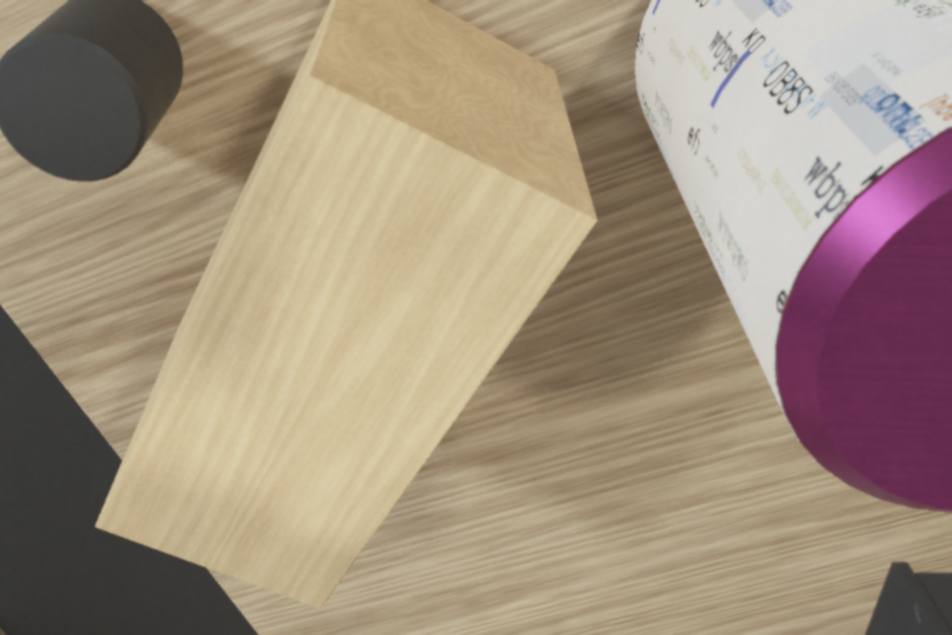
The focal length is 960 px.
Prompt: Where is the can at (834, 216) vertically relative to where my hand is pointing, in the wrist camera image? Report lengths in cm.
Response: up by 3.5

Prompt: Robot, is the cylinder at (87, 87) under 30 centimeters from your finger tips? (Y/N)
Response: Y

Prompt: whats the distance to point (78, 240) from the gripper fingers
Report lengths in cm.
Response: 18.2

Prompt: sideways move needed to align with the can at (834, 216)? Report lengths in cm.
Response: right by 5.5

